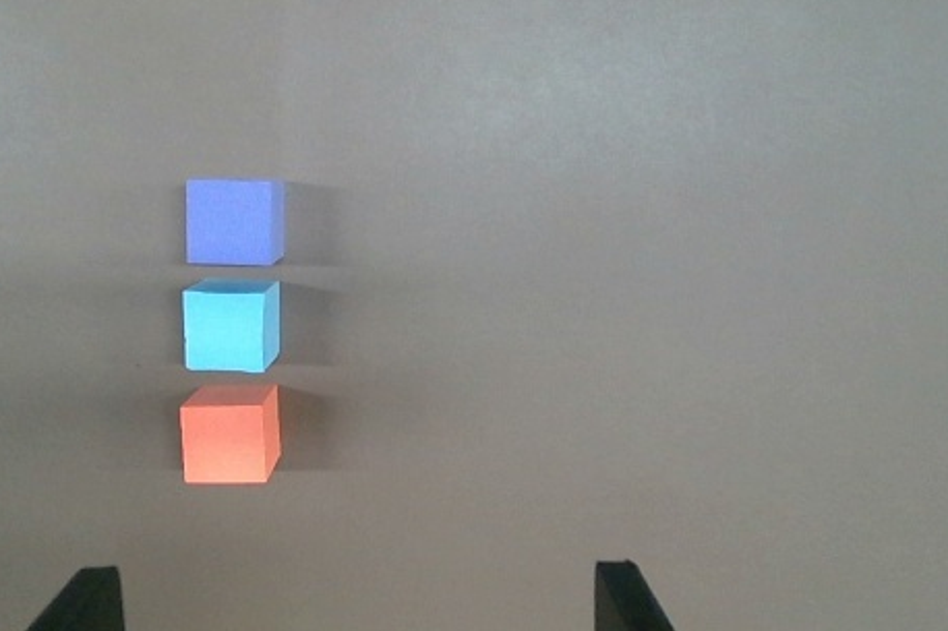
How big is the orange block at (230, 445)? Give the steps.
True size ≈ 7.5 cm
Edges: (230, 385), (230, 483)
Size in the image = 483 - 385 = 98 px
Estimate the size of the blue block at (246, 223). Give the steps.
True size ≈ 6.8 cm
Edges: (187, 223), (284, 223)
Size in the image = 284 - 187 = 97 px
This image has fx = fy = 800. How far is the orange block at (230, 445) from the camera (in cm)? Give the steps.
Distance = focal length * true size / size in the image = 800 * 7.5 / 98 = 61.2 cm
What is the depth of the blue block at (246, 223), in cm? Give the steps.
Distance = focal length * true size / size in the image = 800 * 6.8 / 97 = 56.1 cm
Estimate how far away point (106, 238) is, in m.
0.635
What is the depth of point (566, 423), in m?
0.650
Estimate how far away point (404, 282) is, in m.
0.634
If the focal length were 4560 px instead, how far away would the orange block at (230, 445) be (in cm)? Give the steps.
Distance = focal length * true size / size in the image = 4560 * 7.5 / 98 = 349.0 cm
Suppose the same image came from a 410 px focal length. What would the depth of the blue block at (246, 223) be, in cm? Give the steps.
Distance = focal length * true size / size in the image = 410 * 6.8 / 97 = 28.7 cm
